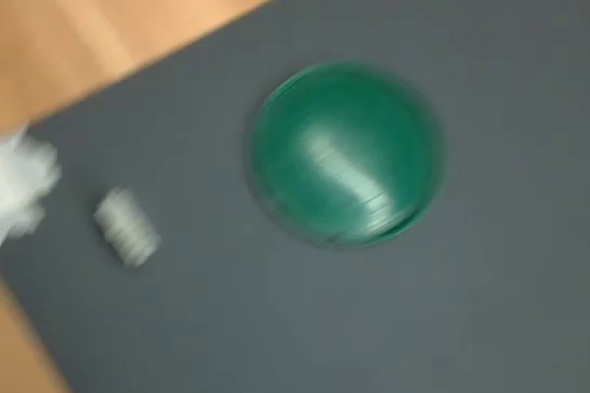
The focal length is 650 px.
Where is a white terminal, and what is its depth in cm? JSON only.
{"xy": [126, 226], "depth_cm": 27.0}
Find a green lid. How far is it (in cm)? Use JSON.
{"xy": [343, 153], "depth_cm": 30.5}
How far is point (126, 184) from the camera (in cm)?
29.2
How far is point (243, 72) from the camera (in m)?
0.31
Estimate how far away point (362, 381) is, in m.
0.29
